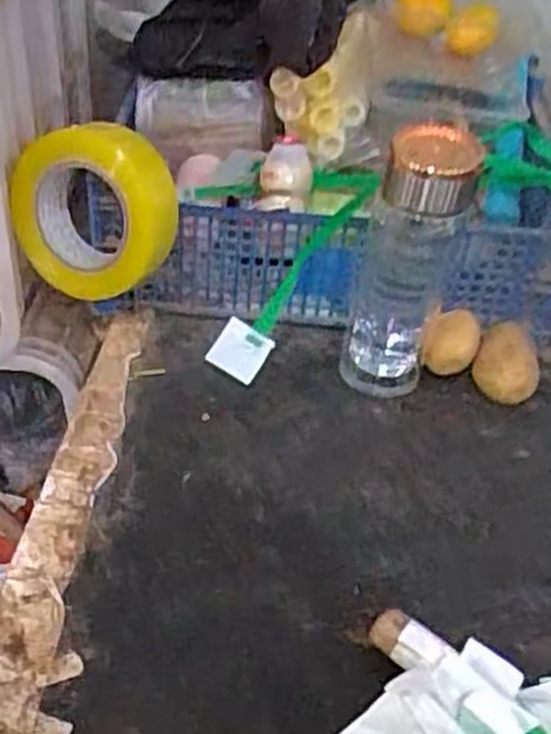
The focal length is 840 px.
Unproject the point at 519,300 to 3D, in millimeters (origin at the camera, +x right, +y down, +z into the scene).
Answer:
(195, -50, 717)

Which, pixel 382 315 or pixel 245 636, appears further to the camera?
pixel 382 315

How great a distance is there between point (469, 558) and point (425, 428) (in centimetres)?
11.6

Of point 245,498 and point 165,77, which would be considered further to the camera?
point 165,77

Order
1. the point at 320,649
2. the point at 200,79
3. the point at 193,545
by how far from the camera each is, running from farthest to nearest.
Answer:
the point at 200,79 → the point at 193,545 → the point at 320,649

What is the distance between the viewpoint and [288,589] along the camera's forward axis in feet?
1.73

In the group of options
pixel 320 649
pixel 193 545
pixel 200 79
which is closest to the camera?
pixel 320 649

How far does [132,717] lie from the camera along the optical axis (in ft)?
1.48

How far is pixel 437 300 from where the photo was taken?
688mm

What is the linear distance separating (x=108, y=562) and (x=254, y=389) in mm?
194

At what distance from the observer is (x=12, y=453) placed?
98.6 centimetres

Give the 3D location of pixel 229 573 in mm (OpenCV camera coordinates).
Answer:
(-30, 134, 532)

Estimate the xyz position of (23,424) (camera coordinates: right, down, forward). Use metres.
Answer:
(-0.305, 0.069, 0.986)

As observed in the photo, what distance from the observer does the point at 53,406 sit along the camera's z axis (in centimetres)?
96.6

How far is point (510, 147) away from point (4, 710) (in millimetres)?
548

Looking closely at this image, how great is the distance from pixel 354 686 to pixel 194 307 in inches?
14.30

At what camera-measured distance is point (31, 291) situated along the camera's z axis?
779mm

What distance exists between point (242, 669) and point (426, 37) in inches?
21.27

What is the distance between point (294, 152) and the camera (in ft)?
2.27

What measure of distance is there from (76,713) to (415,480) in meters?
0.28

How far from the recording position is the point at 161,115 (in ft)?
2.47

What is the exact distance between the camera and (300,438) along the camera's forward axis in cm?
62.7

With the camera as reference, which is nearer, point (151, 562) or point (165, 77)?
point (151, 562)
